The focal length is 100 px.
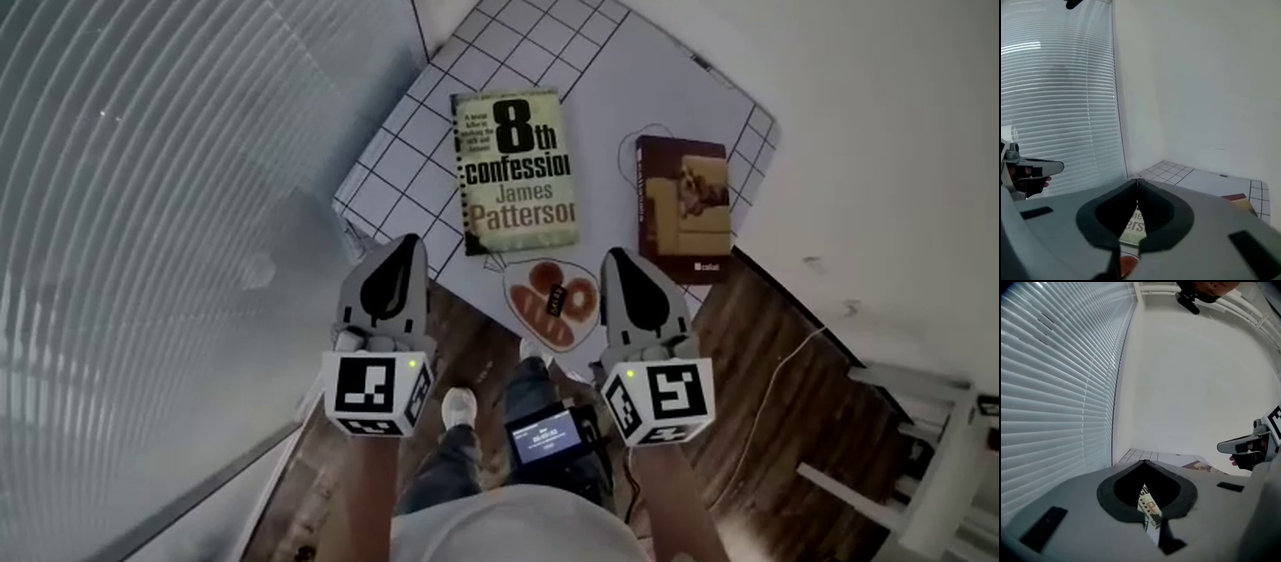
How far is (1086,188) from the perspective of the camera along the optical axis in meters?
0.427

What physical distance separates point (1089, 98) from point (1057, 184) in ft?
1.459

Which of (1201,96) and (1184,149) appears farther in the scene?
(1184,149)

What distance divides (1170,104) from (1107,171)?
537mm

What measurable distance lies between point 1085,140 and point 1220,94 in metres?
0.661

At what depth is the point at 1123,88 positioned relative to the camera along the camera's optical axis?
1.600ft

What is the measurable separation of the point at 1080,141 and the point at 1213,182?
0.630 metres

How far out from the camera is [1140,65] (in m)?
0.538

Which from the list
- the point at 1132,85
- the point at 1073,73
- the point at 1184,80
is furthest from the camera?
the point at 1132,85

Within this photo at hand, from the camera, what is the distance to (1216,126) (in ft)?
1.248

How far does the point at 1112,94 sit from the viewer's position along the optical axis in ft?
1.568

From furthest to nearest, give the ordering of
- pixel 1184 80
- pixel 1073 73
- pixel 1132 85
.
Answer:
pixel 1132 85, pixel 1184 80, pixel 1073 73

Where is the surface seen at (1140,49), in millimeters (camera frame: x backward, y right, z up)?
(-534, 2, 647)

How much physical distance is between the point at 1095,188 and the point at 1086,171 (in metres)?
0.103

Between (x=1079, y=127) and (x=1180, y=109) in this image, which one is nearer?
(x=1079, y=127)

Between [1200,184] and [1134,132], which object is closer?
[1200,184]

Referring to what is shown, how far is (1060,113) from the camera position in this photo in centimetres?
34.6

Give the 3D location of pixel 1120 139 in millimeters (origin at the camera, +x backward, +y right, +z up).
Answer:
(-514, -112, 5)

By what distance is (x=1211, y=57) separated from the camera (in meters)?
0.303

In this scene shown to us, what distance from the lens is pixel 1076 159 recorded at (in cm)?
40.3

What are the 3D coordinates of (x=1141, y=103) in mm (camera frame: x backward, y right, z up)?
(-561, 7, 223)

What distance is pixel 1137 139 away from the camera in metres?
0.552

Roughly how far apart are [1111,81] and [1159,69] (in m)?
0.340
